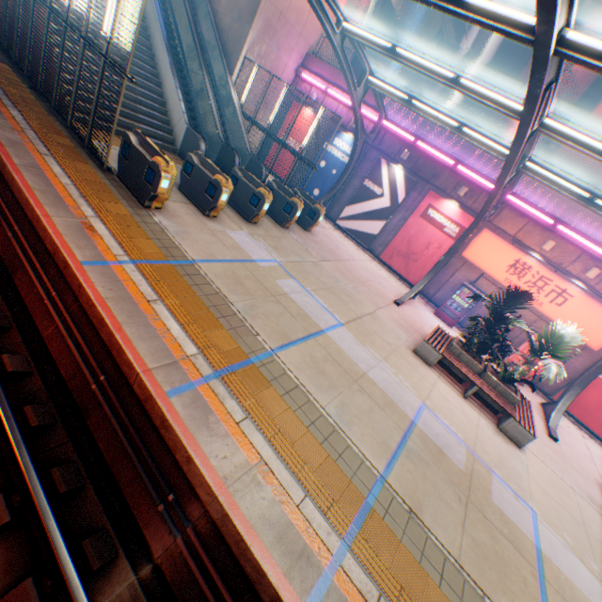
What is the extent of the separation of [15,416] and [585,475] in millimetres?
14808

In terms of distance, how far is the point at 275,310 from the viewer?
749cm

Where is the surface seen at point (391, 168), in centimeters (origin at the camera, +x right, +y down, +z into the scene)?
(495, -720, 1641)

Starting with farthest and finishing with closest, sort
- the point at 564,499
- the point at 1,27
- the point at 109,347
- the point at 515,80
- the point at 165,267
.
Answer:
the point at 515,80 > the point at 1,27 > the point at 564,499 > the point at 165,267 > the point at 109,347

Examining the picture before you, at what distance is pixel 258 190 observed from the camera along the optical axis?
10.9 metres

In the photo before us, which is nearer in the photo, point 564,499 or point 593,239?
point 564,499

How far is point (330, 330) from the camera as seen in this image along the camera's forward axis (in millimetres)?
8211

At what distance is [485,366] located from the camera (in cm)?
1015

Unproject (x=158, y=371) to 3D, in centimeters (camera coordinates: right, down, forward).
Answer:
(-214, 105, 451)

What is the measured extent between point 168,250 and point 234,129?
1220 centimetres

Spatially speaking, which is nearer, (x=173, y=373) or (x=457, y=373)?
(x=173, y=373)

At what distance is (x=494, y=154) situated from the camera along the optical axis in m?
10.6

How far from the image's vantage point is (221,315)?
6.29 metres

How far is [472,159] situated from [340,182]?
6.45 m

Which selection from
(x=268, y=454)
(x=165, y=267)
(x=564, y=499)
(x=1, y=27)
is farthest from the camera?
(x=1, y=27)

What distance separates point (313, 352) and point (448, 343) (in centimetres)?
621

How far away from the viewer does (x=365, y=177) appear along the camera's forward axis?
17.3 metres

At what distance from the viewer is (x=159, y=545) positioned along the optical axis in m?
3.90

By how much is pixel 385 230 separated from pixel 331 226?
331cm

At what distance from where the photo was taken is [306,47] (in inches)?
720

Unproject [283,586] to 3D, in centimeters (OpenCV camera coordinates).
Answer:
(-19, 311, 328)

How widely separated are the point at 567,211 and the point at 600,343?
5703mm
